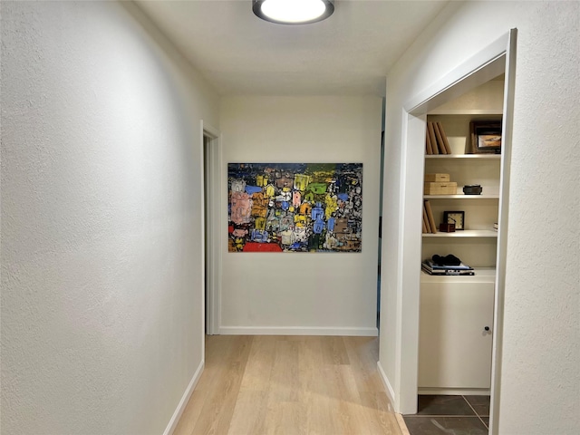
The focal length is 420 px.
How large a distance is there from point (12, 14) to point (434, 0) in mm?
1712

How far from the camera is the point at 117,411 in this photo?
1.84 m

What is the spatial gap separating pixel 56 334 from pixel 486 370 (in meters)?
2.88

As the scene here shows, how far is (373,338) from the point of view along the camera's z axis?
4.29m

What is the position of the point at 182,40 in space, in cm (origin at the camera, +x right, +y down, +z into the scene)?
(-64, -106, 249)

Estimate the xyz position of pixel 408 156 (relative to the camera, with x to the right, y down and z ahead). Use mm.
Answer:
(773, -400, 2732)

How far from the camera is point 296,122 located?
419cm

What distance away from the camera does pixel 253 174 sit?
4.22 metres

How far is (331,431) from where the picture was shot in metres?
2.69

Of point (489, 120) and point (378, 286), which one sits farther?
point (378, 286)

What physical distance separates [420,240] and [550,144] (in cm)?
167

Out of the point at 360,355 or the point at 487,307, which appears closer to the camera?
the point at 487,307

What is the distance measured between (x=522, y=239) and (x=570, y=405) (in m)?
0.48

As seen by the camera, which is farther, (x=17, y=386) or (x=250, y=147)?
(x=250, y=147)

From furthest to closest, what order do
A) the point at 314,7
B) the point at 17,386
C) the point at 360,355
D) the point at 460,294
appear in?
the point at 360,355, the point at 460,294, the point at 314,7, the point at 17,386

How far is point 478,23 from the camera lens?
5.40 feet

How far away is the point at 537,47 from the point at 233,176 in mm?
3275

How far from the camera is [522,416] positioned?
1.30 metres

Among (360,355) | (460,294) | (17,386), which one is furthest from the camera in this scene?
(360,355)

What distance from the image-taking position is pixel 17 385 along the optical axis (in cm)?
118

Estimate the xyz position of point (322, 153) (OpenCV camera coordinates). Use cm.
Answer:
(32, -64, 420)

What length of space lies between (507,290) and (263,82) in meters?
2.75

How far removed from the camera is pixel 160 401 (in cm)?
242
